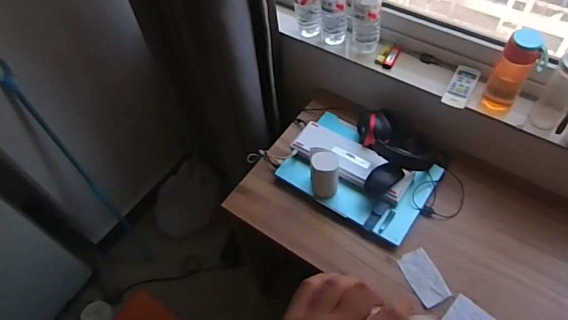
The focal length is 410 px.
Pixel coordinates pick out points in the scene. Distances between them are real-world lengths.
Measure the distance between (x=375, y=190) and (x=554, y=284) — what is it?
1.415 ft

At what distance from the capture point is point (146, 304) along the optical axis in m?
1.207

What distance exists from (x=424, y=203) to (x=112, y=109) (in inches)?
43.94

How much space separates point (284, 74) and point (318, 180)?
40.9 centimetres

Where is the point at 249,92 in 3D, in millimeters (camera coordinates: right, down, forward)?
(-106, -205, 1249)

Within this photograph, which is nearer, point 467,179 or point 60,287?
point 467,179

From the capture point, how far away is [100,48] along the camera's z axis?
4.422 feet

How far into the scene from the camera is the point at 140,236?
1.781 m

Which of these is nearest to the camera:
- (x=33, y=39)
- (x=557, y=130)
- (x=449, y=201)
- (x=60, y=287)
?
(x=557, y=130)

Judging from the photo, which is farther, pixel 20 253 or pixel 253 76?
pixel 20 253

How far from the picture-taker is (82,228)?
5.379 ft

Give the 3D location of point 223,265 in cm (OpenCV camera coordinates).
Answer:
(-27.0, 46.7, 182.1)

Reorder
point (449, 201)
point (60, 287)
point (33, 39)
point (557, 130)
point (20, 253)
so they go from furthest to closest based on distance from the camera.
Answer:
point (60, 287) > point (20, 253) > point (33, 39) > point (449, 201) > point (557, 130)

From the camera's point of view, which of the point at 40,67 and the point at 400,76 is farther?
the point at 40,67

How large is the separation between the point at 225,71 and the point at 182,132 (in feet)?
1.879

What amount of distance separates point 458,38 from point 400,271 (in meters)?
0.585

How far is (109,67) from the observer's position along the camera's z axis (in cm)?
140.6

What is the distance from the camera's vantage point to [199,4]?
1110mm

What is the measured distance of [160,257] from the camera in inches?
70.59

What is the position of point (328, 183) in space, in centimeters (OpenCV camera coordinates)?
(10.9, 5.9, 101.8)

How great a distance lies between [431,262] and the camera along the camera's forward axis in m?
0.929

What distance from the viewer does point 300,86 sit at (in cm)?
127.8

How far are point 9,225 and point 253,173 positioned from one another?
0.814 meters
